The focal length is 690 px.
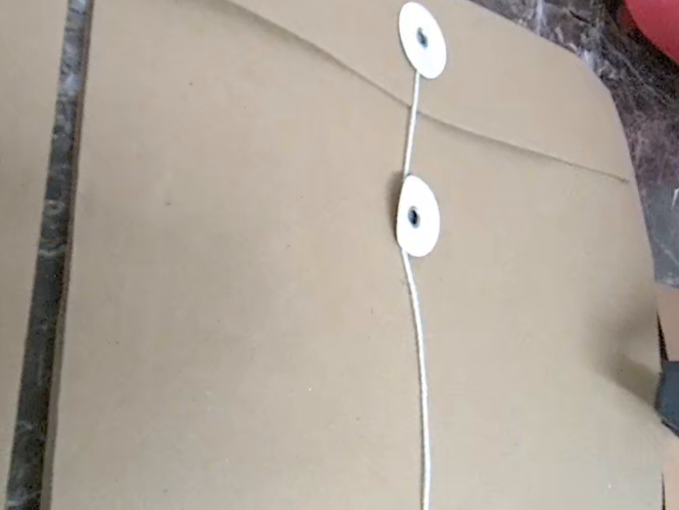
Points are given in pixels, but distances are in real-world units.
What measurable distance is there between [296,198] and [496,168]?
0.10 meters

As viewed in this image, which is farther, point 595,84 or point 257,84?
point 595,84

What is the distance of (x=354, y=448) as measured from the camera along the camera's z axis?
0.20 m

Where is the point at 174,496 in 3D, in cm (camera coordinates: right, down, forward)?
(-4.0, 5.5, 15.8)

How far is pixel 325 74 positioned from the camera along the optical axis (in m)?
0.22

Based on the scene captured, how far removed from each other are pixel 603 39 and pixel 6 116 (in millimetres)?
292

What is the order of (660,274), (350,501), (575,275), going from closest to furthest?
1. (350,501)
2. (575,275)
3. (660,274)

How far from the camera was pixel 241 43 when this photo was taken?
0.20 metres

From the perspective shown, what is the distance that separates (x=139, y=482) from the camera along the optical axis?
0.501ft

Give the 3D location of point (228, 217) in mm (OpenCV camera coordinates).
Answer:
(-30, -9, 182)

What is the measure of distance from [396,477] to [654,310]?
18.1 centimetres

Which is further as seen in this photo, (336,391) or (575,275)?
(575,275)

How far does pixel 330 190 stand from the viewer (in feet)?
0.69

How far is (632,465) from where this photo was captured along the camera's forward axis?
0.986 ft

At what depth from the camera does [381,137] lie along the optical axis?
0.23m

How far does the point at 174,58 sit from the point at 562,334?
180 mm

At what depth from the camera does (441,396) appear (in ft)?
0.75

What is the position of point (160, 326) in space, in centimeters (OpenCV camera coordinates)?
(-4.5, 1.7, 16.4)

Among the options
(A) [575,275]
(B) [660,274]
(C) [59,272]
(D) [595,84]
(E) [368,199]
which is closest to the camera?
(C) [59,272]

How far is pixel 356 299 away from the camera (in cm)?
21.0

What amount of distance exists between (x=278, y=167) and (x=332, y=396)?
0.208ft

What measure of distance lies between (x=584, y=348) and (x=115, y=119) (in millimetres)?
206
